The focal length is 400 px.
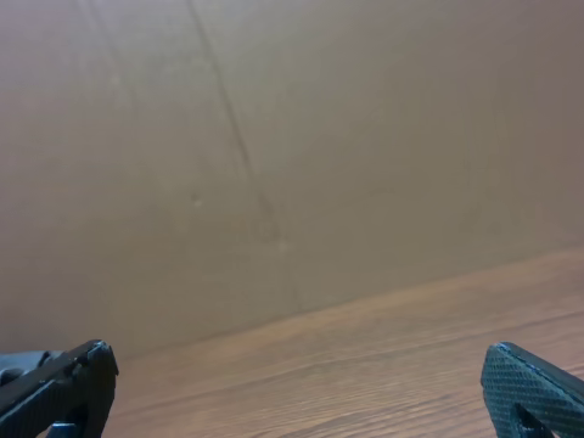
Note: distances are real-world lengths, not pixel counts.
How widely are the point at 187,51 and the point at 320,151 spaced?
0.782ft

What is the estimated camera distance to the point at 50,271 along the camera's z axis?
685mm

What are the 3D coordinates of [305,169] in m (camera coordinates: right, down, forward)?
(0.021, -0.075, 0.597)

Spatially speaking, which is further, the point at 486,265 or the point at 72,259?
the point at 72,259

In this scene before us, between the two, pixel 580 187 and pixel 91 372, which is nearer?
pixel 91 372

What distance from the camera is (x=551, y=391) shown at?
7.0 cm

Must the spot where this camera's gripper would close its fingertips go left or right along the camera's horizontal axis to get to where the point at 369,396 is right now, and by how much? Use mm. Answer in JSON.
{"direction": "right", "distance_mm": 82}

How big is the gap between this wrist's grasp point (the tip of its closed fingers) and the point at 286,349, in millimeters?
505

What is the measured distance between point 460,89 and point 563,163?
18.8 centimetres

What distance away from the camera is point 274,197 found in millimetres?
614

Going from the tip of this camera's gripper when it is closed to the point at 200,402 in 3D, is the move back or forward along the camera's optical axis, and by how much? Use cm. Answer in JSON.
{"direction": "forward", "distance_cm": 42.4}

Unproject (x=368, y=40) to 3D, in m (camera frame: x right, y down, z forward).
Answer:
(0.105, -0.247, 0.541)

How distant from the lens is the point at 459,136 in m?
0.564

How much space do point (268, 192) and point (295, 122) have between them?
114mm

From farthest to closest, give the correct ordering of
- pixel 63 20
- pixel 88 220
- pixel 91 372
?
1. pixel 88 220
2. pixel 63 20
3. pixel 91 372

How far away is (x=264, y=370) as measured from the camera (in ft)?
1.775

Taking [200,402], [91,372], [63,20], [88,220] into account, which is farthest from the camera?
[88,220]

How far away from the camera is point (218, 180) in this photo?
24.19 inches

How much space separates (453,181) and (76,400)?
58.4cm

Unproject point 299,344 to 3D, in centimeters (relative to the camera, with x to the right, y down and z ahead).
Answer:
(1.2, 18.3, 57.4)

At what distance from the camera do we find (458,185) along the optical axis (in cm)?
58.3

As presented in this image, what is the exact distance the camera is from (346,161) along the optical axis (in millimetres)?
588

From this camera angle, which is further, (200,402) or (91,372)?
(200,402)

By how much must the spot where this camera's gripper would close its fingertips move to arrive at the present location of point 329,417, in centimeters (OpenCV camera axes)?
(3.8, 17.5, 32.0)

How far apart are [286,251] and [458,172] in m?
0.287

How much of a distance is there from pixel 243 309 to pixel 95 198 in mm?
302

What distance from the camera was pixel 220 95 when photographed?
1.897 feet
